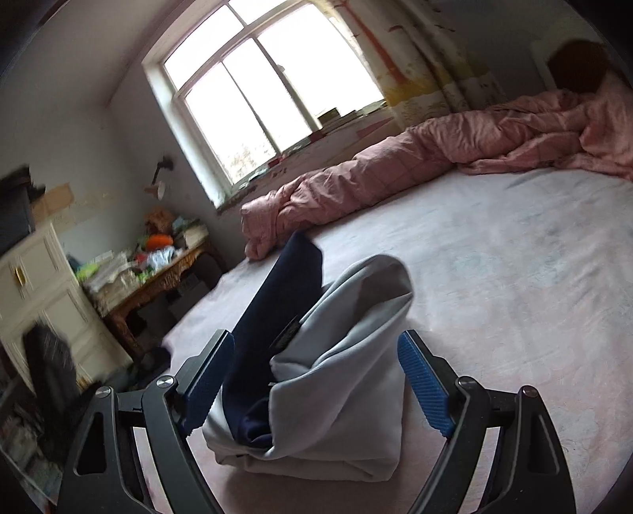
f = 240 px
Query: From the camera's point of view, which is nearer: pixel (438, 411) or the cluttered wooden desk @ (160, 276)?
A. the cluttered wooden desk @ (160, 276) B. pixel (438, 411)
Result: B
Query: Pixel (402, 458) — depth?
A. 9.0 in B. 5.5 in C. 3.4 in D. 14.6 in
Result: B
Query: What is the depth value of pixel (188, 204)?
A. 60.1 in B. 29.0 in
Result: A
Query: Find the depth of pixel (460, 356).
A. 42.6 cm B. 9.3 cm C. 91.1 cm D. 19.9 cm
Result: D
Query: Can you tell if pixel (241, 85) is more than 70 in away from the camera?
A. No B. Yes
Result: A
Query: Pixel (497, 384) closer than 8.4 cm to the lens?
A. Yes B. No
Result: B
